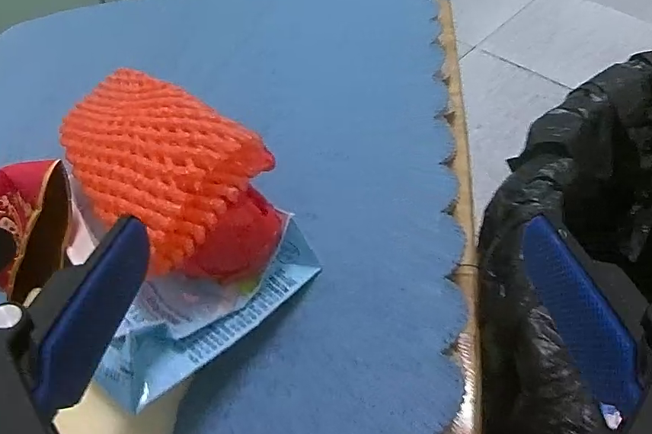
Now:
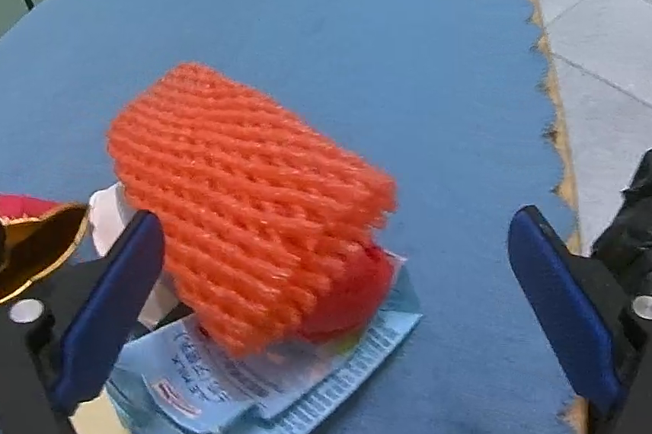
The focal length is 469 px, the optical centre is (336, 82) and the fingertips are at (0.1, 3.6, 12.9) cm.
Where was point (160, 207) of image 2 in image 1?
[96, 173]
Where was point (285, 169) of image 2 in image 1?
[181, 133]
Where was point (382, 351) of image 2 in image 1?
[282, 296]
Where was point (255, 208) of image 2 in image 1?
[159, 163]
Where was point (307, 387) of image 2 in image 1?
[212, 319]
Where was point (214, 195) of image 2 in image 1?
[132, 158]
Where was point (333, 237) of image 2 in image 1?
[219, 184]
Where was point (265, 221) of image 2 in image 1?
[166, 170]
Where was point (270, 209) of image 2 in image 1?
[169, 162]
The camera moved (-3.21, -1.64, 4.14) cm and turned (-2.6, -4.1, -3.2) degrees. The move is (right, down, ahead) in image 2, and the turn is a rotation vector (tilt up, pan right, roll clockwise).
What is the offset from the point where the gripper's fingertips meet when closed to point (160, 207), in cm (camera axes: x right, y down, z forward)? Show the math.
In image 1: (96, 173)
Lens distortion: significant, but it mostly cancels in the depth
Without the rotation = (96, 173) rotated by (2.6, 4.1, 3.2) degrees = (135, 136)
Disparity in y = 136 - 207 = -71 px
Pixels from centre = 136 - 82 = 54 px
Depth = (focal length * move down - pixels from centre * move ahead) / disparity = (469 * (-1.64) - 54 * 4.14) / (-71) = (-769.16 - 223.56) / (-71) = -992.72 / (-71) = 14.0 cm
Right of the camera: about -5.7 cm
Down from the camera: about 4.0 cm
Offset = (right, down, depth) - fingertips = (-5.7, 4.0, 14.0) - (0.1, 3.6, 12.9) = (-5.8, 0.4, 1.1) cm
Would the fingertips close on that exact spot? no
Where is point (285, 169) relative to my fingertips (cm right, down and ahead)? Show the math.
In image 1: (181, 133)
Lens distortion: too large to triangulate
Estimated depth: about 13.4 cm
Right of the camera = (x - centre x) * depth / focal length = (285 - 336) * 13.4 / 469 = -1.5 cm
Down from the camera = (y - centre y) * depth / focal length = (169 - 82) * 13.4 / 469 = 2.5 cm
Offset = (right, down, depth) - fingertips = (-1.5, 2.5, 13.4) - (0.1, 3.6, 12.9) = (-1.6, -1.1, 0.5) cm
Would the fingertips close on that exact spot? maybe
